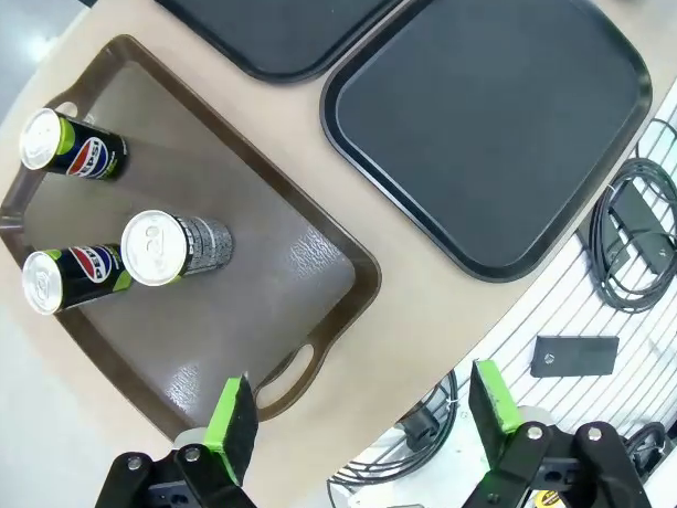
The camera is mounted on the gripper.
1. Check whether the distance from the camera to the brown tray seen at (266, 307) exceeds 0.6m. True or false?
false
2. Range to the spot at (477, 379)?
Somewhere near 0.122m.
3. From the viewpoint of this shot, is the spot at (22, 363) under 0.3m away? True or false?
false
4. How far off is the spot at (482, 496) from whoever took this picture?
Roughly 0.072m.
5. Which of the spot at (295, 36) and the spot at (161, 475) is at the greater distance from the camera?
I'd go with the spot at (295, 36).
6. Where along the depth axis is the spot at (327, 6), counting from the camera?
The depth is 0.350m.
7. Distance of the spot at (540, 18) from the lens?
Looks like 0.342m.
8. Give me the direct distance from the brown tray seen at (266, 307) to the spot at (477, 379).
Roughly 0.278m.
